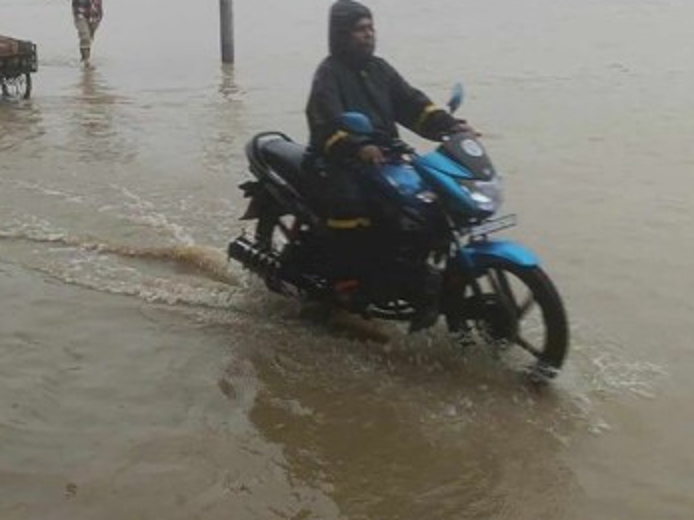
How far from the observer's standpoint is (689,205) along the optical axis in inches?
348

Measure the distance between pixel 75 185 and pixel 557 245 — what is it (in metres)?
3.80

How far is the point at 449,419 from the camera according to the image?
4976 millimetres

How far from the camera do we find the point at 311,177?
5.87 metres

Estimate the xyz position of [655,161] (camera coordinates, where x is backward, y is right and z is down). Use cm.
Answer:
(-1038, 257, -84)

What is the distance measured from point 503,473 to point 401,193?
1360mm

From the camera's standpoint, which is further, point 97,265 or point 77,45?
point 77,45

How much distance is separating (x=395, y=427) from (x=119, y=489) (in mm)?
1182

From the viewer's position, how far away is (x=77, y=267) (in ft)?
23.0

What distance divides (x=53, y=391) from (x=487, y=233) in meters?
1.98

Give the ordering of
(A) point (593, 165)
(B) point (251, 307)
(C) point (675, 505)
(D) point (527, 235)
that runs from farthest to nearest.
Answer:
(A) point (593, 165) > (D) point (527, 235) > (B) point (251, 307) > (C) point (675, 505)

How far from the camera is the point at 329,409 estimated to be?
5082 mm

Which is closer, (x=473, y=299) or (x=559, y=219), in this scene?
(x=473, y=299)

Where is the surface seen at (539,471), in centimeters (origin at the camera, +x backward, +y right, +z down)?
(-457, 70, 77)

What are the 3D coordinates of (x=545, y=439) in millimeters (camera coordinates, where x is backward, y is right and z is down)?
(-4833, 761, 690)

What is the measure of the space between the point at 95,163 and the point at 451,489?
656cm

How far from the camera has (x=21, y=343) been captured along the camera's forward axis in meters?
5.71

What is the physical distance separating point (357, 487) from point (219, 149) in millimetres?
6986

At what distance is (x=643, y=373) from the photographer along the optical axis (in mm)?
5588

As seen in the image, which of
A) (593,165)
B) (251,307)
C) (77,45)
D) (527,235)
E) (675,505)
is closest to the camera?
(675,505)

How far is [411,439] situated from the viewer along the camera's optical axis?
480 cm

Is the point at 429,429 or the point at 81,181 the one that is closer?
the point at 429,429

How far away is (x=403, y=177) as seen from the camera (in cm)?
537
